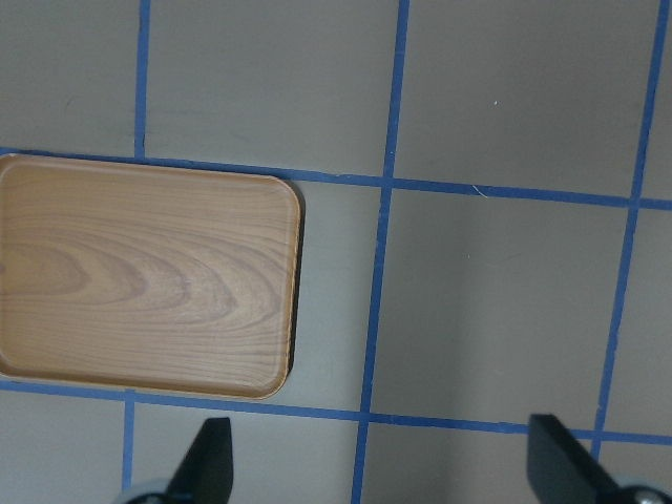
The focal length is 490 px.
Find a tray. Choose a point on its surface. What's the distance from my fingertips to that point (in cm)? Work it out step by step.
Where the fingertips would meet: at (376, 428), depth: about 16.0 cm
Tray: at (148, 277), depth: about 48.7 cm
Forward = object depth - fingertip depth = 48.7 - 16.0 = 32.7 cm
Right of the fingertips: about -20.3 cm
Down from the fingertips: about -3.4 cm
Total distance = sqrt(forward^2 + right^2 + down^2) = sqrt(32.7^2 + (-20.3)^2 + (-3.4)^2) = 38.6 cm
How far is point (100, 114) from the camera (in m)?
0.471
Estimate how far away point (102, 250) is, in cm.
48.5
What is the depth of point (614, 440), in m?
0.503
